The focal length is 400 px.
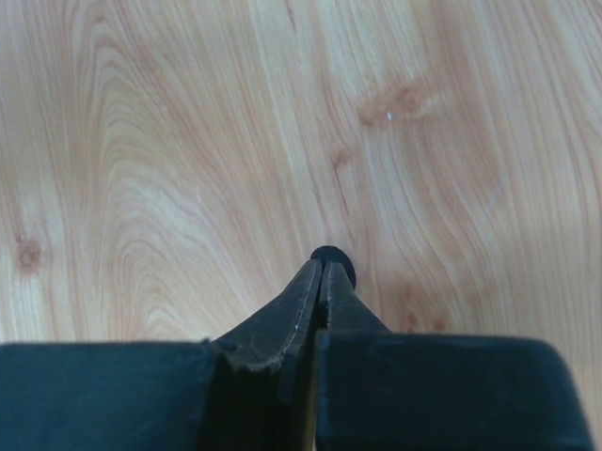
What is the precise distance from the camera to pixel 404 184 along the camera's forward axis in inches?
6.35

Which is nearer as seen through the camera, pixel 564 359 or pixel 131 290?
pixel 564 359

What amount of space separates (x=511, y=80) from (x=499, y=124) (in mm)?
19

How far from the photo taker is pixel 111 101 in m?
0.181

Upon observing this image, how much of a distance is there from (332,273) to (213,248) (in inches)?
2.55

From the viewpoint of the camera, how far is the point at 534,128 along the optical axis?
154mm

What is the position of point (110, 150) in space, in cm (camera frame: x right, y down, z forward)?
(-8.1, -3.2, 18.1)

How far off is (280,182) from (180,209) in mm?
44

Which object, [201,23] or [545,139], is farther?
[201,23]

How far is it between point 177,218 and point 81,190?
4.5cm

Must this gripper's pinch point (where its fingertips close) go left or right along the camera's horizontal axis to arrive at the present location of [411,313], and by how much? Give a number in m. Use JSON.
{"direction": "right", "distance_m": 0.038}

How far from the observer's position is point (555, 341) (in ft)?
0.497

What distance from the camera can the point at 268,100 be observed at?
17.1 cm

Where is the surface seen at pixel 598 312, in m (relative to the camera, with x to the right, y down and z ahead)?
(0.118, 0.035, 0.149)

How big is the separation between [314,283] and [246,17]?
0.122 meters

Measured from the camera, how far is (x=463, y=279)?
0.157 metres

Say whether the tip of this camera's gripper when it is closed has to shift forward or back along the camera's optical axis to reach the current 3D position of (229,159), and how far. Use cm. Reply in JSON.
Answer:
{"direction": "forward", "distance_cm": 2.3}

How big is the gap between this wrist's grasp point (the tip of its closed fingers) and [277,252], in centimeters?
2.6

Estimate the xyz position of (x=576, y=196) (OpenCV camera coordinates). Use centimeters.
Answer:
(11.0, -1.1, 15.1)

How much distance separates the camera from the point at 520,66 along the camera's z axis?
15.5 cm

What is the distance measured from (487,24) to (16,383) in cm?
18.4

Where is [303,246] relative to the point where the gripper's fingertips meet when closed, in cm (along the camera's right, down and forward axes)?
(-0.6, -0.8, 1.8)

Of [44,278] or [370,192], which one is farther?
[44,278]

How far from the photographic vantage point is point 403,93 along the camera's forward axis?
16.2 cm

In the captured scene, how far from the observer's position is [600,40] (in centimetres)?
15.1
